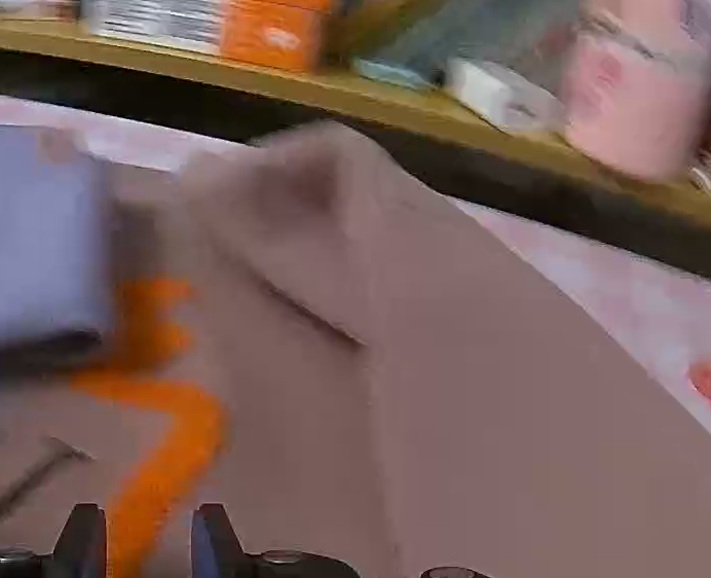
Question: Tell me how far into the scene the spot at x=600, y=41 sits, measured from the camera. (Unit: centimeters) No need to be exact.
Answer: 40 centimeters

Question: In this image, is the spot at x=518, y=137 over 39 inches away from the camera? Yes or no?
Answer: No

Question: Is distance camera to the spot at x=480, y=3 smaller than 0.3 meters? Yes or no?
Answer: No

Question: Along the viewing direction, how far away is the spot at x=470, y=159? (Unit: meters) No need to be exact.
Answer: 0.49 meters

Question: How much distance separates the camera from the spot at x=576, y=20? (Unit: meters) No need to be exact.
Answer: 0.46 meters

